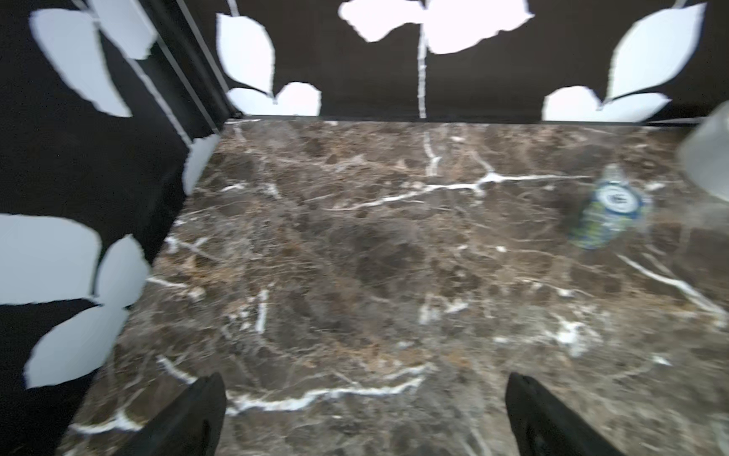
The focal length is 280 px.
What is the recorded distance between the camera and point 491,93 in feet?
1.20

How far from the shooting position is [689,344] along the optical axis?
0.22 m

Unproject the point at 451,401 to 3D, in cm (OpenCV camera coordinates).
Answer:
(6.6, 12.3, 21.3)

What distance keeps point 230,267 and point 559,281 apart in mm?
312

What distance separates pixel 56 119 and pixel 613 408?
0.49 metres

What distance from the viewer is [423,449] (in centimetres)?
20.0

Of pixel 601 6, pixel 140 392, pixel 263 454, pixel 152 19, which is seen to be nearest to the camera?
pixel 263 454

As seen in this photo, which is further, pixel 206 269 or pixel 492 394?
pixel 206 269

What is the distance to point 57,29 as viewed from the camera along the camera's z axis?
0.24m

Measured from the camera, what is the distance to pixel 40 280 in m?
0.24

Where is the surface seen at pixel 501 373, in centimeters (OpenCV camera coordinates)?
(10.7, 10.6, 21.9)

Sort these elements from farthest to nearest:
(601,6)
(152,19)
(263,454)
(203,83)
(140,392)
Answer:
(203,83)
(152,19)
(601,6)
(140,392)
(263,454)

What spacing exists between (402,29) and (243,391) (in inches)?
14.67

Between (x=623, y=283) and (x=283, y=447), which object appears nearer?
(x=283, y=447)

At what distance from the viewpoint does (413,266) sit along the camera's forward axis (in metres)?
0.27

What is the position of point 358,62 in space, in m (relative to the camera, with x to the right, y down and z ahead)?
(-0.007, -0.195, 0.356)

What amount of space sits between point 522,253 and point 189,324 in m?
0.32

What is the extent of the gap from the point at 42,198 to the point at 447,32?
16.14 inches

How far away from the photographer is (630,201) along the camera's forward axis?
9.00 inches

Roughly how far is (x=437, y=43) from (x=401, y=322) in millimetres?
293

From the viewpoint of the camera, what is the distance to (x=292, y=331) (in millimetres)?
250

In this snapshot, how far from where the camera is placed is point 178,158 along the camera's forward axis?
1.204 ft

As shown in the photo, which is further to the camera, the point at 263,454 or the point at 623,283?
the point at 623,283
